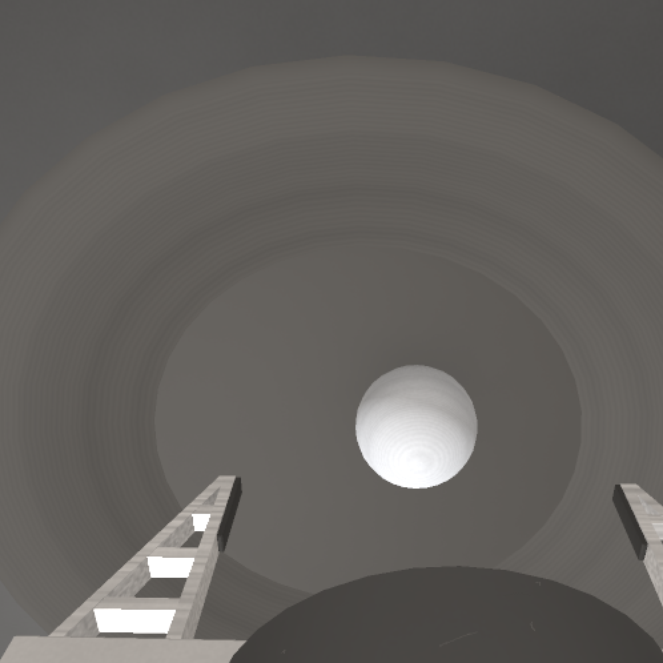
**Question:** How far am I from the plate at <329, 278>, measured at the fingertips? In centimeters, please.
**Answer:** The gap is 5.4 cm.

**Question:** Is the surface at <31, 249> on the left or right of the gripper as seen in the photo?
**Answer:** I'm going with left.

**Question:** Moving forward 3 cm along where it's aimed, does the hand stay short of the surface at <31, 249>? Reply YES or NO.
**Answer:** NO

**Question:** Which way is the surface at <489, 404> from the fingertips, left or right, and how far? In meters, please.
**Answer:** Maybe 0.018 m right.

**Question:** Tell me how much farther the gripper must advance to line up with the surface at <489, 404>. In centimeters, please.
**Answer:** 3.2 cm ahead.

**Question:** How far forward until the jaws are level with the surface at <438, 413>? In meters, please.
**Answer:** Roughly 0.007 m.

